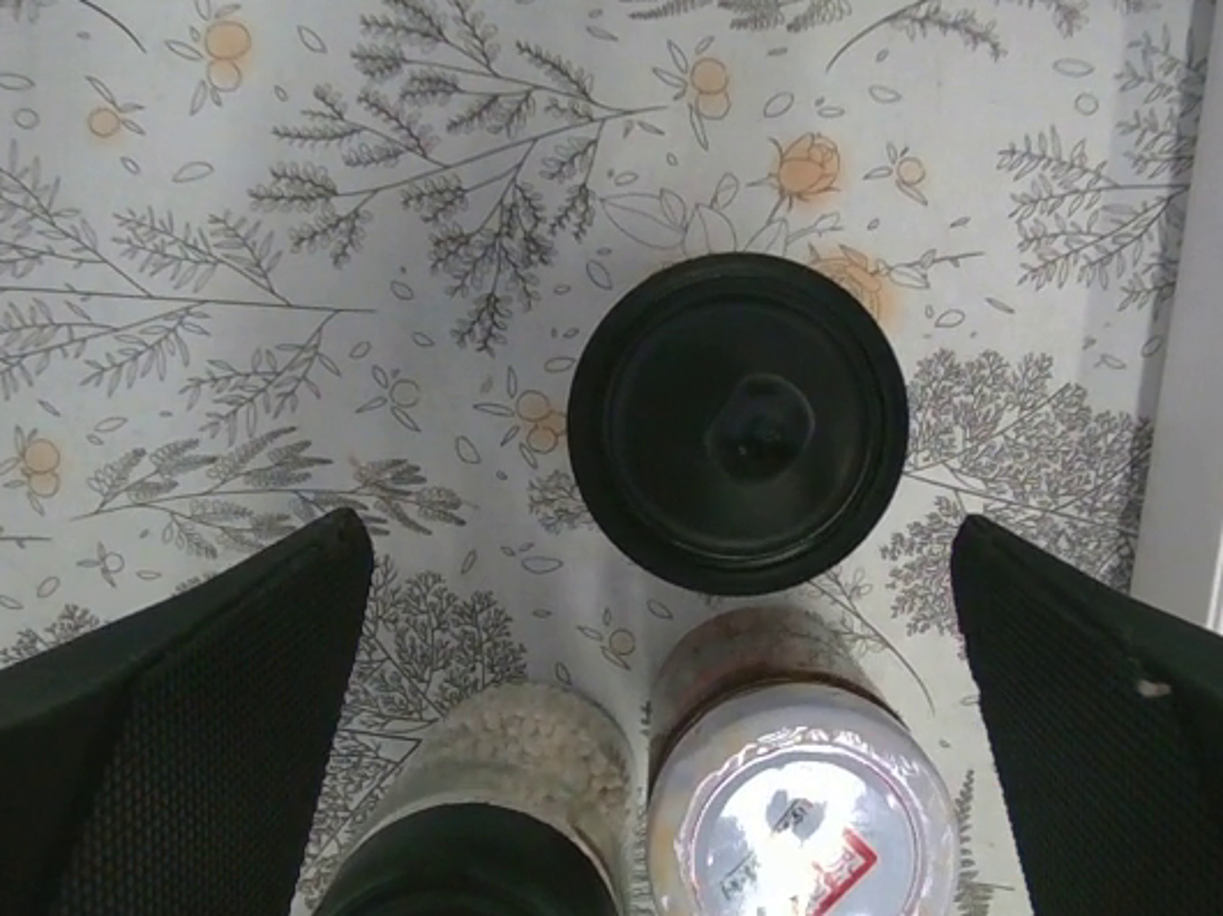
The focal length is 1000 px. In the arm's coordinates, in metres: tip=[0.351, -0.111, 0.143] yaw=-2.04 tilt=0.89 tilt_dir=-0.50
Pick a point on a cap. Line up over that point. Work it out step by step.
Cap: pixel (737, 411)
Where the gripper would land: (661, 519)
Gap right in the picture ≈ 0.013 m
Gap up in the picture ≈ 0.019 m
Picture right, in the arm's axes = (cos(yaw), sin(yaw)) = (cos(-2.04), sin(-2.04)) = (-0.452, -0.892)
Picture up, in the arm's axes = (-sin(yaw), cos(yaw)) = (0.892, -0.452)
Move = gap right × picture right + gap up × picture up = 0.013 × (-0.452, -0.892) + 0.019 × (0.892, -0.452) = (0.011, -0.020) m
Goal = tip + move = (0.351, -0.111) + (0.011, -0.020) = (0.362, -0.131) m
Distance to move = √(0.011² + (-0.020)²) = 0.023 m
Already lined up (within 0.02 m)? 0.023 ≥ 0.02, so no
